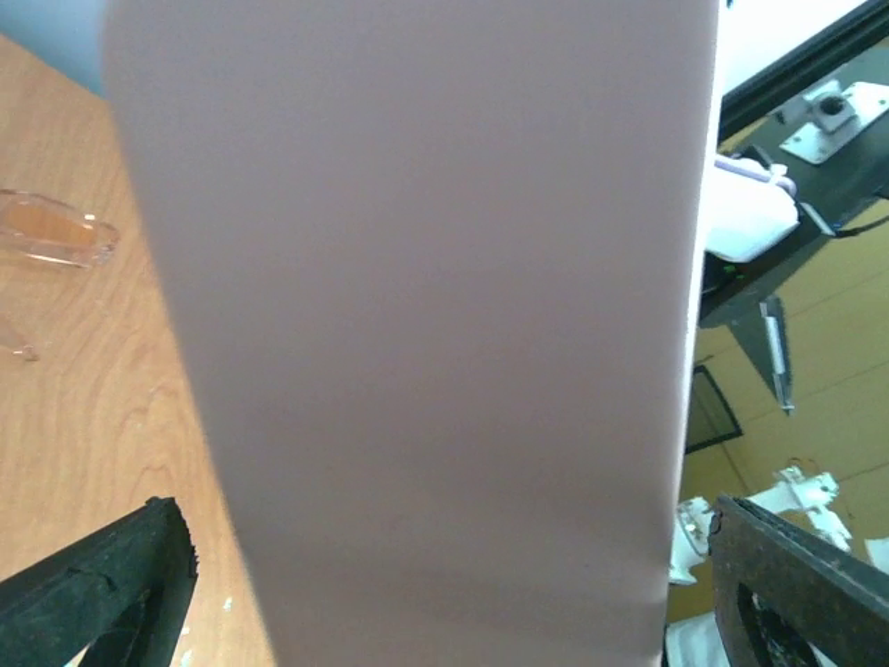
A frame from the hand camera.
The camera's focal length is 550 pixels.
Input: How much should the hand move up or down, in its own frame, to line up with the case at (417, 335)? (in cm)
Output: up 4.1 centimeters
Input: you're the gripper. is the sunglasses at (57, 234) less than 20 centimeters from your fingertips?
Output: no
Input: How far do I shift left or right to line up with the case at (417, 335)? (in cm)
Output: left 0.4 centimeters
